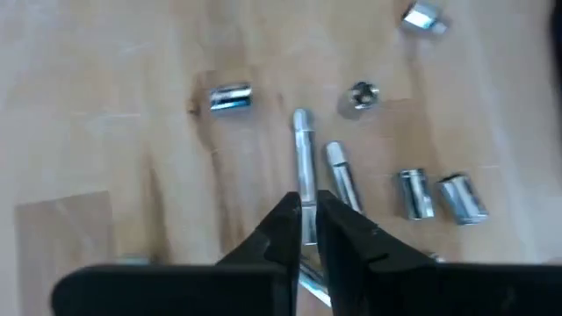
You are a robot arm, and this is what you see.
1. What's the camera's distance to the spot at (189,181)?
Looks like 14.9 cm.
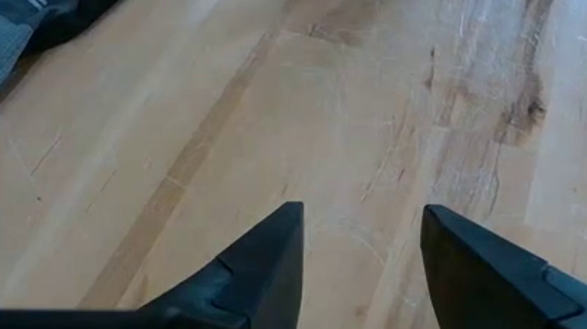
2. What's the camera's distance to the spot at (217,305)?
Looks like 6.3 cm.
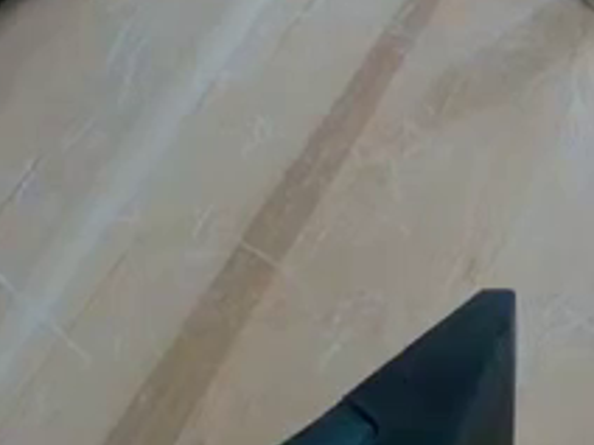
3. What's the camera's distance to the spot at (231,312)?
Looks like 20.6 cm.
